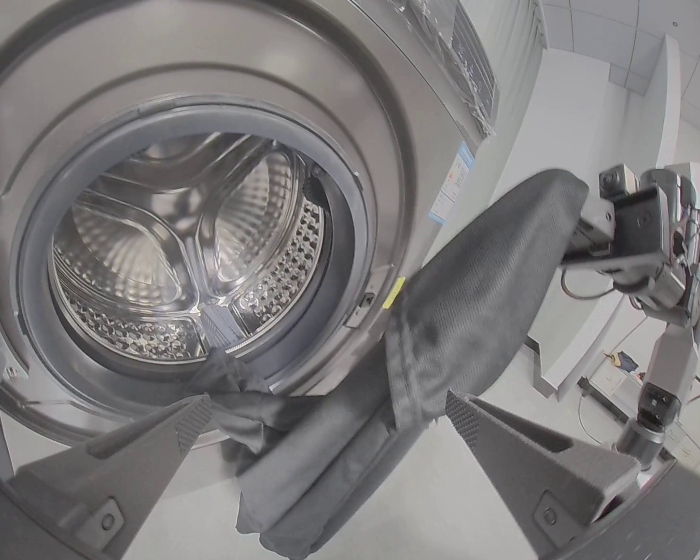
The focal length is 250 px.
[INFO] the point at (113, 279) z distance from camera: 0.34 meters
[INFO] nearest to cam (the point at (196, 121)|the point at (274, 236)): the point at (196, 121)
[INFO] depth diff the point at (240, 148) - the garment at (477, 287): 0.24 meters
[INFO] the point at (137, 396)-to-point at (442, 445) depth gap: 0.57 meters
[INFO] the point at (327, 87) range from camera: 0.15 meters
